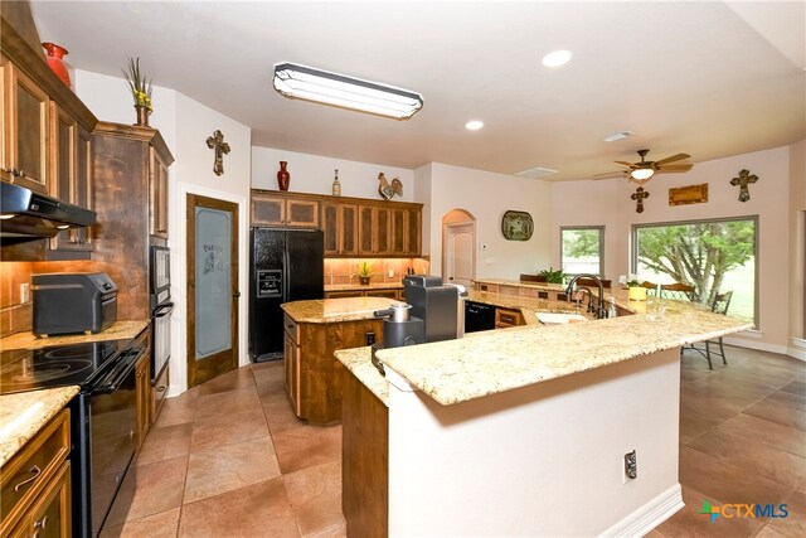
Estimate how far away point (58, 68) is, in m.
2.16
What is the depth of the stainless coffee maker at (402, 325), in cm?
131.4
